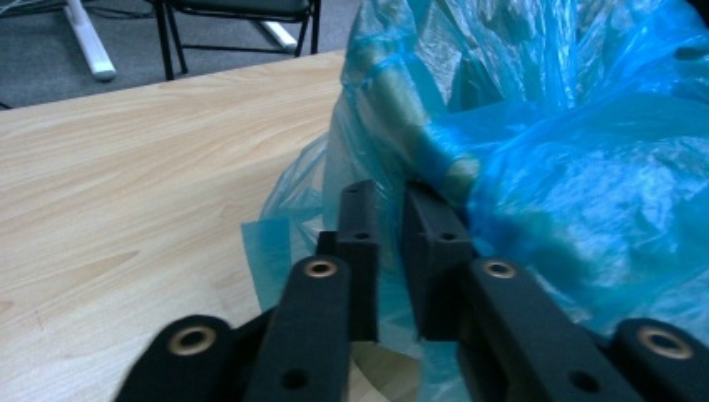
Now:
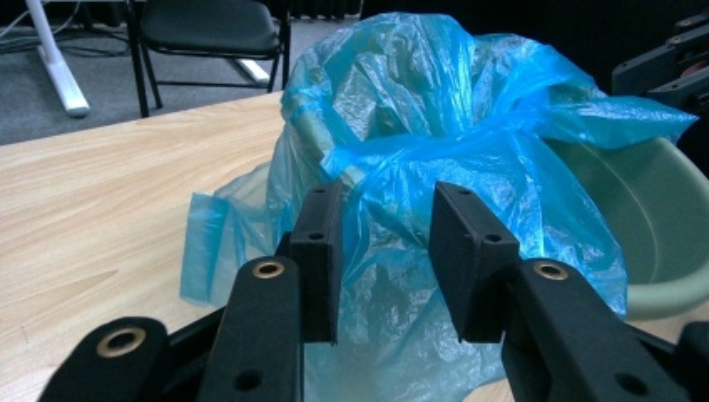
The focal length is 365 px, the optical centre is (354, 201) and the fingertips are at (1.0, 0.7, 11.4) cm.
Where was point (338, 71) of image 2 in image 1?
[417, 8]
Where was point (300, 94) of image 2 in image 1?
[372, 44]
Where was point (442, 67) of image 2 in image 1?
[550, 9]
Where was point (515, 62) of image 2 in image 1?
[639, 15]
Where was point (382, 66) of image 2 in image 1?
[470, 3]
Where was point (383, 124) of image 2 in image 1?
[467, 84]
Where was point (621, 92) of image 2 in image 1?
out of view
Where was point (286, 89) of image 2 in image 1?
[352, 40]
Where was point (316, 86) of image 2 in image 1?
[395, 26]
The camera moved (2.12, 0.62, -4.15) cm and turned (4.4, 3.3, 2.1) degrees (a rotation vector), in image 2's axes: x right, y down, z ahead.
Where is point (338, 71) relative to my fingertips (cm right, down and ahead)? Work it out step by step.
Match in image 1: (417, 8)
Lens distortion: small
With the camera's turn undone = (417, 8) rotated by (-4.4, -3.3, -2.1) degrees = (387, 42)
Disparity in x = 387 - 338 = 49 px
Pixels from centre = 387 - 354 = 33 px
Depth = (focal length * move right - pixels from centre * move ahead) / disparity = (365 * 2.12 - 33 * (-4.15)) / 49 = (773.8 - (-136.95)) / 49 = 910.75 / 49 = 18.6 cm
Right of the camera = (x - centre x) * depth / focal length = (338 - 354) * 18.6 / 365 = -0.8 cm
Down from the camera = (y - centre y) * depth / focal length = (71 - 201) * 18.6 / 365 = -6.6 cm
Offset = (right, down, depth) - fingertips = (-0.8, -6.6, 18.6) - (1.0, 0.7, 11.4) = (-1.8, -7.3, 7.2) cm
Between the fingers? no
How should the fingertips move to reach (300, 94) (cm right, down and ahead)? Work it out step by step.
Match in image 1: (372, 44)
Lens distortion: small
With the camera's turn undone = (372, 44) rotated by (-4.4, -3.3, -2.1) degrees = (346, 76)
Disparity in x = 346 - 300 = 46 px
Pixels from centre = 346 - 354 = -8 px
Depth = (focal length * move right - pixels from centre * move ahead) / disparity = (365 * 2.12 - (-8) * (-4.15)) / 46 = (773.8 - 33.2) / 46 = 740.6 / 46 = 16.1 cm
Right of the camera = (x - centre x) * depth / focal length = (300 - 354) * 16.1 / 365 = -2.4 cm
Down from the camera = (y - centre y) * depth / focal length = (94 - 201) * 16.1 / 365 = -4.7 cm
Offset = (right, down, depth) - fingertips = (-2.4, -4.7, 16.1) - (1.0, 0.7, 11.4) = (-3.4, -5.4, 4.7) cm
Between the fingers? no
